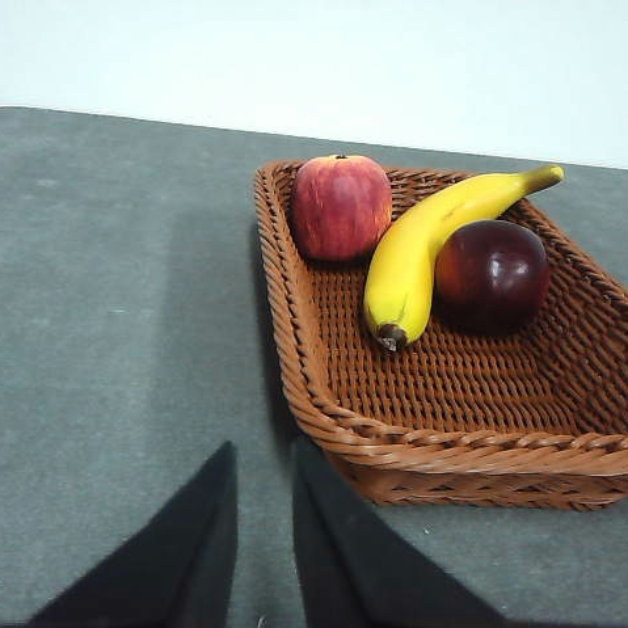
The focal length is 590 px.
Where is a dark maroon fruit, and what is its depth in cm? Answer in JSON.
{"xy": [492, 272], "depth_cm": 33.4}
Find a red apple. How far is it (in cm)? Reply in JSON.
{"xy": [341, 205], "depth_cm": 37.8}
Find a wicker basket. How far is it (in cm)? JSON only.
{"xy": [466, 395], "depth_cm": 31.5}
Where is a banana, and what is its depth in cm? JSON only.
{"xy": [433, 241], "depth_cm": 37.2}
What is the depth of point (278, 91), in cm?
68.2
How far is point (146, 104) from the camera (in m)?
0.684
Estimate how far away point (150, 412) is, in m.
0.291
